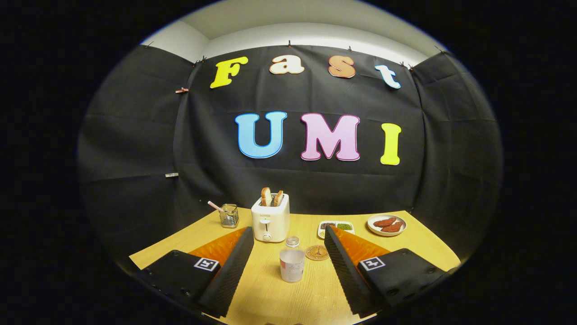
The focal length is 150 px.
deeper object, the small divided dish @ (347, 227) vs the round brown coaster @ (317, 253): The small divided dish.
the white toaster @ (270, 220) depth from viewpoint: 0.463 m.
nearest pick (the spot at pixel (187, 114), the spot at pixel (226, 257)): The spot at pixel (226, 257).
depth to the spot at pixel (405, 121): 0.782 m.
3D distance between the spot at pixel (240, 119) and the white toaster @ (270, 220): 0.678 m.
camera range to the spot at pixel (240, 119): 0.805 m.
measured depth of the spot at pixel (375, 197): 0.825 m.
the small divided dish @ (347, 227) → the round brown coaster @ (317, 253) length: 0.225 m.
